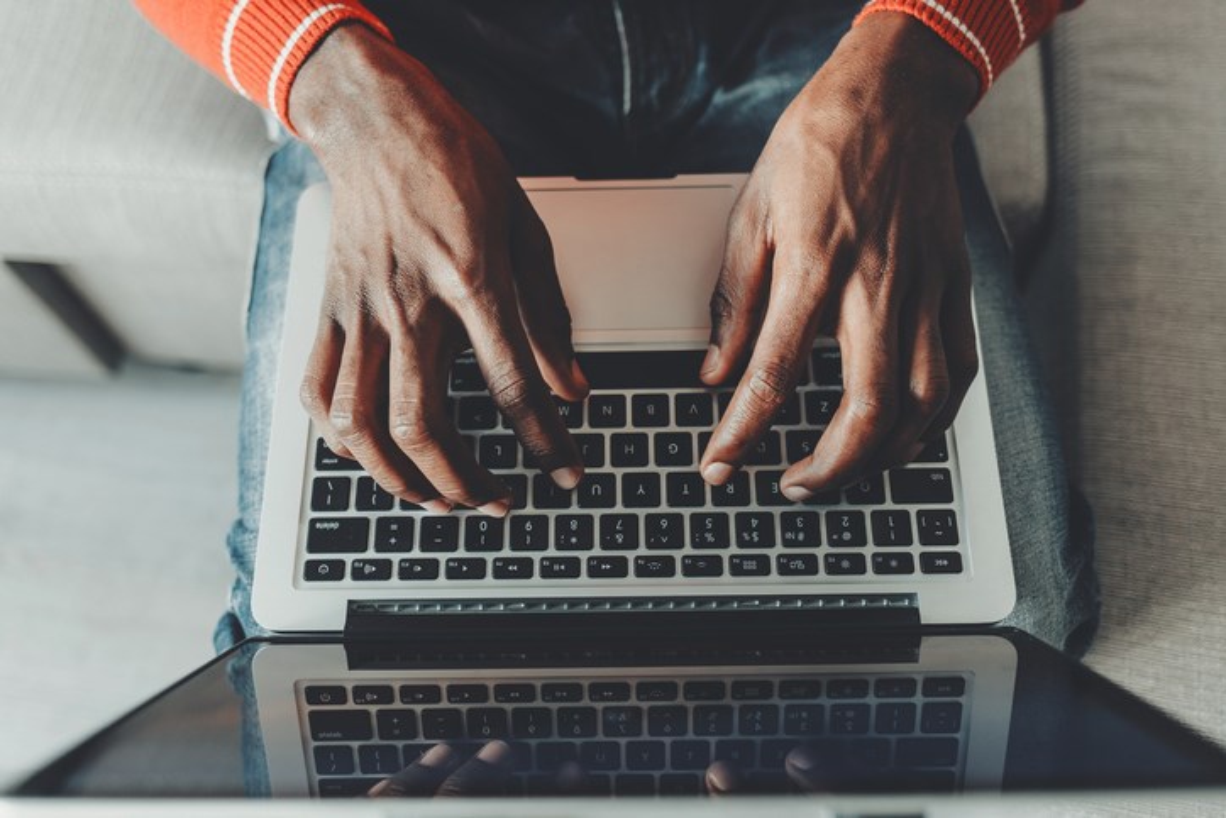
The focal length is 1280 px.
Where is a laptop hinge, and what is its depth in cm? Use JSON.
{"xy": [629, 613], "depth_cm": 55.8}
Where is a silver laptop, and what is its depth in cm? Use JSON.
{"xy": [630, 466], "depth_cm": 57.3}
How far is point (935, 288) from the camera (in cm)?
54.8
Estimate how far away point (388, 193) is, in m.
0.543
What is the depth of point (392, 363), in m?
0.529
